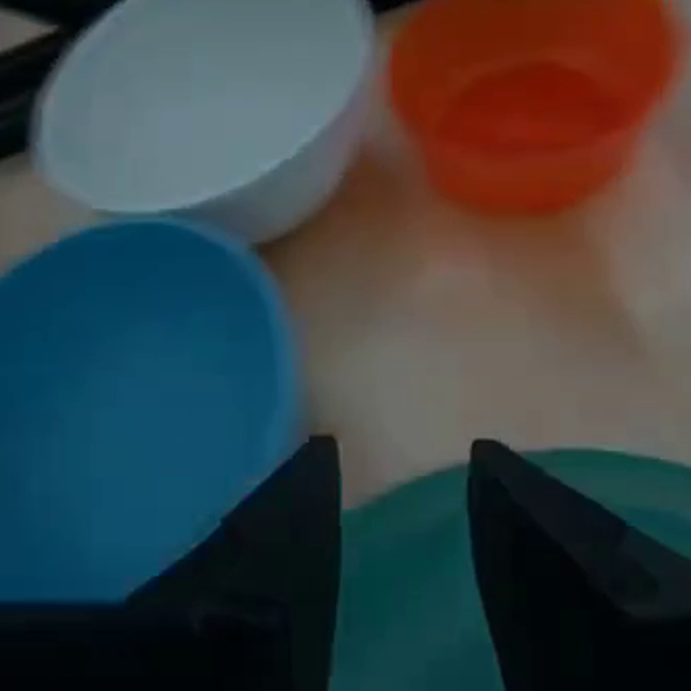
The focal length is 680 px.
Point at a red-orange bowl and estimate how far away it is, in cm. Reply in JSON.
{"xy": [533, 88], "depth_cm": 32.5}
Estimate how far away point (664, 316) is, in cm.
25.8
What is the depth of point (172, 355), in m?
0.293
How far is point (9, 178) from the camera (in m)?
0.406
